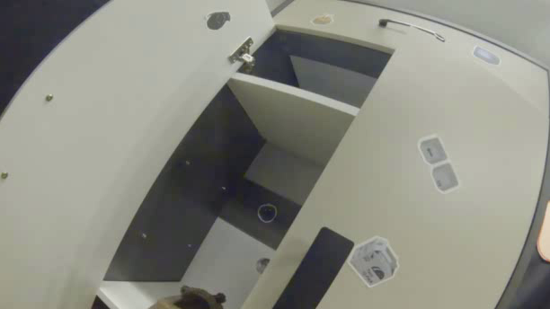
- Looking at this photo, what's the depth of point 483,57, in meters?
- 0.355 meters from the camera.
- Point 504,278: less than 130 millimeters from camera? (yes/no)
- no
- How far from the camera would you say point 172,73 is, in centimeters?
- About 36.5 centimeters from the camera.
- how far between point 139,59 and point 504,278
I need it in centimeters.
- approx 50.3 centimeters
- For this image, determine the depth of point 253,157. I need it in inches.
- 27.6 inches, roughly.
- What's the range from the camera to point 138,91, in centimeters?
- 32.7 centimeters, roughly.
